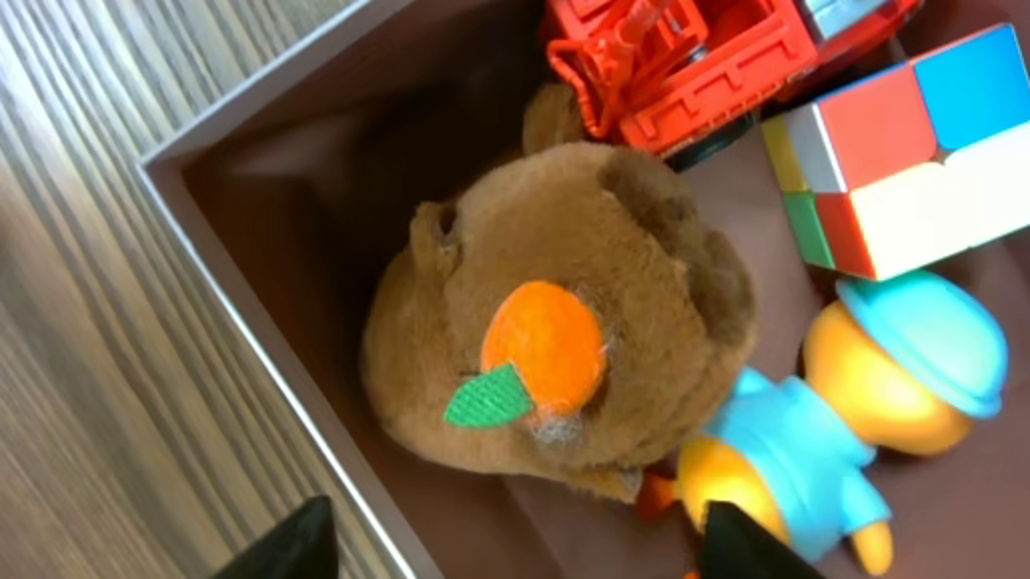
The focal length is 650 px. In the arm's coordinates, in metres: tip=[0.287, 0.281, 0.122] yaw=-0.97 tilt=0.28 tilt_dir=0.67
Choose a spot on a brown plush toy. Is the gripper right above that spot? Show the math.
Brown plush toy: pixel (618, 361)
Going straight down, the gripper lands at: (534, 336)
Offset right in the image ~ 0.016 m
Offset up in the image ~ 0.018 m, ignoring height (the point only appears below the landing spot because of the viewpoint)
Image right, in the arm's axes = (cos(yaw), sin(yaw)) = (cos(-0.97), sin(-0.97)) = (0.565, -0.825)
Image up, in the arm's axes = (-sin(yaw), cos(yaw)) = (0.825, 0.565)
Move = offset right * image right + offset up * image up = 0.016 * (0.565, -0.825) + 0.018 * (0.825, 0.565) = (0.024, -0.003) m
New position = tip + move = (0.287, 0.281) + (0.024, -0.003) = (0.311, 0.278) m
Length of the move = sqrt(0.024**2 + (-0.003)**2) = 0.024 m
Lined up (within 0.02 m)? 0.024 >= 0.02, so no
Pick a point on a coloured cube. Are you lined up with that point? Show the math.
Coloured cube: pixel (912, 159)
Going straight down, the gripper lands at: (534, 336)
Offset right in the image ~ 0.095 m
Offset up in the image ~ 0.059 m
Image right, in the arm's axes = (cos(yaw), sin(yaw)) = (cos(-0.97), sin(-0.97)) = (0.565, -0.825)
Image up, in the arm's axes = (-sin(yaw), cos(yaw)) = (0.825, 0.565)
Move = offset right * image right + offset up * image up = 0.095 * (0.565, -0.825) + 0.059 * (0.825, 0.565) = (0.102, -0.045) m
New position = tip + move = (0.287, 0.281) + (0.102, -0.045) = (0.389, 0.236) m
Length of the move = sqrt(0.102**2 + (-0.045)**2) = 0.111 m
Lined up (within 0.02 m)? 0.111 >= 0.02, so no
